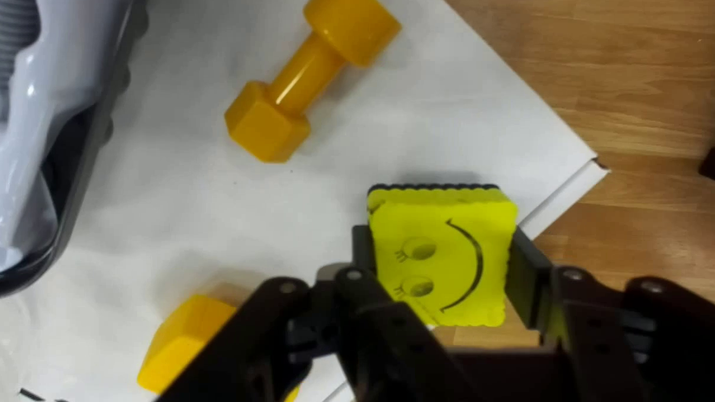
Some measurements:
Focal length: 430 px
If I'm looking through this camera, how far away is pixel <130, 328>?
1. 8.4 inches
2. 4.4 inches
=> 1
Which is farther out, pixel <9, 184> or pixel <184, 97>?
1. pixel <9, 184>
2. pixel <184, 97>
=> 2
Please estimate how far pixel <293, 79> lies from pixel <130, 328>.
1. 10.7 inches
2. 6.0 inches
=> 2
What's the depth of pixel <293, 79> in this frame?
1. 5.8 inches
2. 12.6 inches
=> 1
